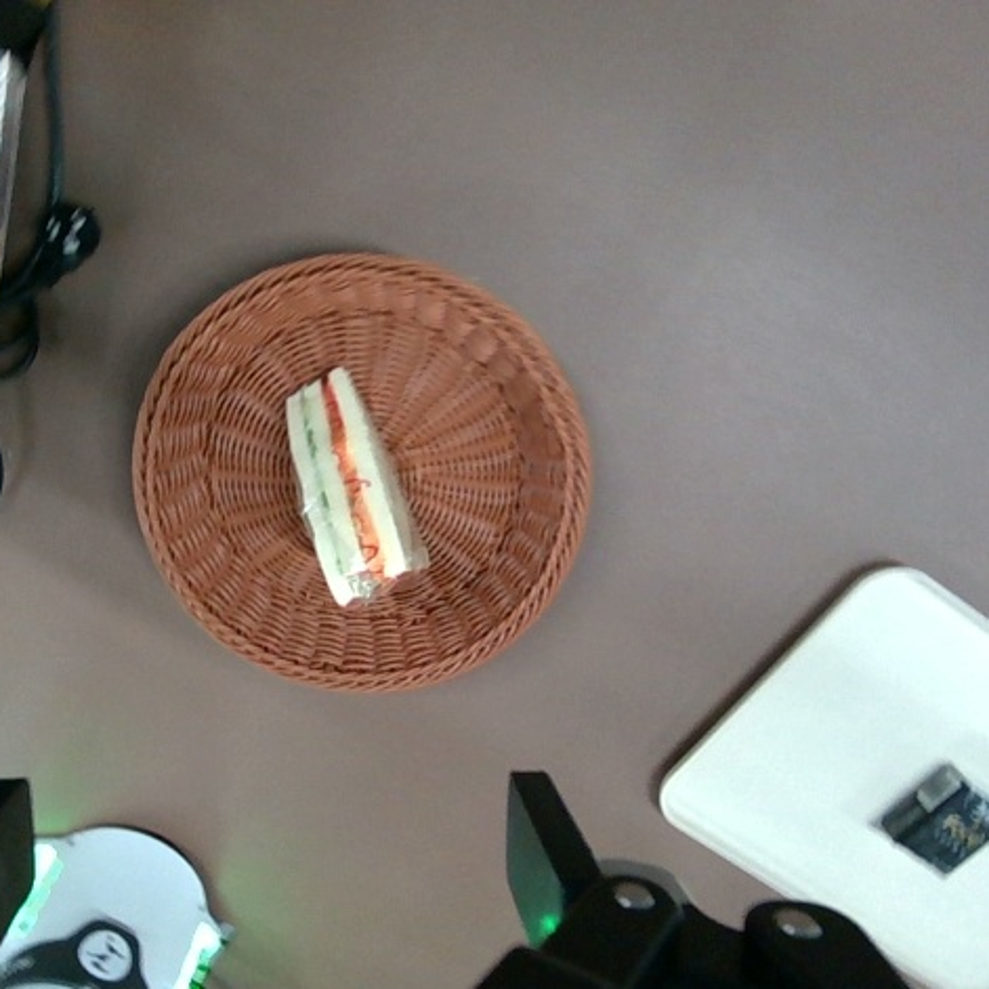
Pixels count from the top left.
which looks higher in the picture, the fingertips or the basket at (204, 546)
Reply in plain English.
The basket at (204, 546) is higher in the picture.
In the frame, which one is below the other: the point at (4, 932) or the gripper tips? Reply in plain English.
In the frame, the point at (4, 932) is below the gripper tips.
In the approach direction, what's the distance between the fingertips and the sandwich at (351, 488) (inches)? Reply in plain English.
The along-axis distance from the fingertips to the sandwich at (351, 488) works out to 13.0 inches.
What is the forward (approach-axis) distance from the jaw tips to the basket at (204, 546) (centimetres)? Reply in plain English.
Depth-wise, along the approach, the basket at (204, 546) lies in front of the fingers by 41.1 centimetres.
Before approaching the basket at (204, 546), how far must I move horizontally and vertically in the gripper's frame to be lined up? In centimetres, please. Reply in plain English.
In gripper coordinates, pointing the fingers straight at the basket at (204, 546) calls for a shift of 10.7 centimetres to the left and 3.9 centimetres down.
